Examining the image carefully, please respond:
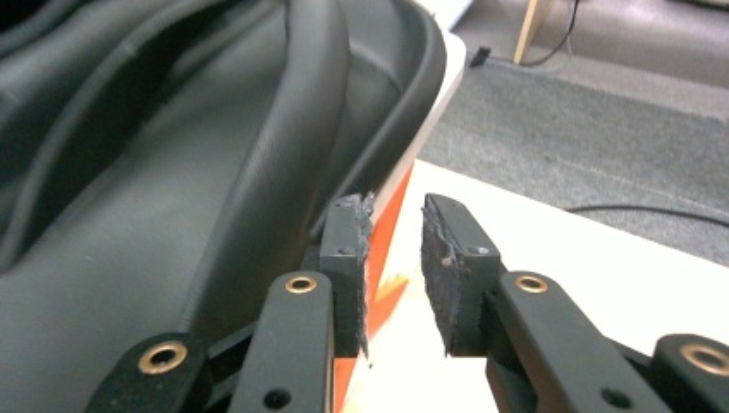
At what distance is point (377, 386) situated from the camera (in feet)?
0.906

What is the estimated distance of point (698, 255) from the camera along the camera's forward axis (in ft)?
3.181

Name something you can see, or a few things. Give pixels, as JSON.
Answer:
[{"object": "orange support", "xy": [398, 193]}, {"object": "flip-flop", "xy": [172, 188]}]

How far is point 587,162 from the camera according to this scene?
3.788 feet

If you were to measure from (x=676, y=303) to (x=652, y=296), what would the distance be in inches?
0.64

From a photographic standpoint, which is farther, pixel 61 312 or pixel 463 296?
pixel 61 312

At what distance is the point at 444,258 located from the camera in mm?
85

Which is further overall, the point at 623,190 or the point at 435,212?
the point at 623,190

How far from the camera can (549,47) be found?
1.478m

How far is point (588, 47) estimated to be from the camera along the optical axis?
4.788 ft

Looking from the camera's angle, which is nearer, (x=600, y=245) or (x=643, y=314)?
(x=643, y=314)

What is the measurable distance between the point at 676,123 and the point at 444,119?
746 millimetres

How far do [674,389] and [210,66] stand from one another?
20.5 cm

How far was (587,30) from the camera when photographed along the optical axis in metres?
1.520

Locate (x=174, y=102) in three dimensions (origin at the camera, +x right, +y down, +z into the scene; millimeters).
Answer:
(-92, -51, 181)

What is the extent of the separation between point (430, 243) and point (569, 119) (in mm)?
1383

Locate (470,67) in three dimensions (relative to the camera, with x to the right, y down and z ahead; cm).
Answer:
(42.2, -54.7, 146.0)

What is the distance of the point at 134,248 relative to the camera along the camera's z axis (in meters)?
0.148
